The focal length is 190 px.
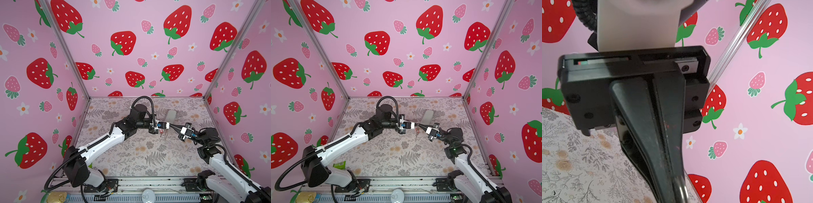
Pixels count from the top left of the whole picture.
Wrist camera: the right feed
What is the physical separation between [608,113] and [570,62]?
37 millimetres

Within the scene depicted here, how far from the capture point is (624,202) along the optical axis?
49.5cm

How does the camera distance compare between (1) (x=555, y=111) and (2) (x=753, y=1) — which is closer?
(1) (x=555, y=111)

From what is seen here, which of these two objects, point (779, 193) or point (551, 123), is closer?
point (779, 193)

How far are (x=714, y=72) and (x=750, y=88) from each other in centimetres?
20.2

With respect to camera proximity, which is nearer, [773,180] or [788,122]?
[773,180]

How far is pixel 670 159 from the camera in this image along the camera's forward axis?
0.330ft

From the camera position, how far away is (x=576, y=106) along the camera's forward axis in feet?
0.396

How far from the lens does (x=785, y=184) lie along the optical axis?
0.550 m

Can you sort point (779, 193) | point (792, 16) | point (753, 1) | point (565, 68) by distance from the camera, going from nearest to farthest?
1. point (565, 68)
2. point (779, 193)
3. point (792, 16)
4. point (753, 1)

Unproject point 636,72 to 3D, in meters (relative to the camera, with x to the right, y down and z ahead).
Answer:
(-0.025, -0.016, 0.121)

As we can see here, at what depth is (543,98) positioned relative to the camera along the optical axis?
0.706 metres

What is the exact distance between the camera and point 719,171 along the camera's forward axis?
2.414 ft

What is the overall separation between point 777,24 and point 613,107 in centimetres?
86.1

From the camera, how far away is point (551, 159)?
484 millimetres

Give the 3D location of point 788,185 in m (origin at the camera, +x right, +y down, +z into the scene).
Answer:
(0.329, 0.235, 0.541)

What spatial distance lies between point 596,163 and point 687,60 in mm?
522

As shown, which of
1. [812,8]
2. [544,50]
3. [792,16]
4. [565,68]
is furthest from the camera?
[792,16]

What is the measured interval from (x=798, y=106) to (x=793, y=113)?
0.027 m

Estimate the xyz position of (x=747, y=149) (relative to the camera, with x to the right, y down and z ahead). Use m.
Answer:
(0.257, 0.167, 0.686)

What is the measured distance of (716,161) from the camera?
77.0cm

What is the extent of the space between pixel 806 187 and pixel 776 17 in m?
0.623

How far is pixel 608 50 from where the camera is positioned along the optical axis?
14.0 cm
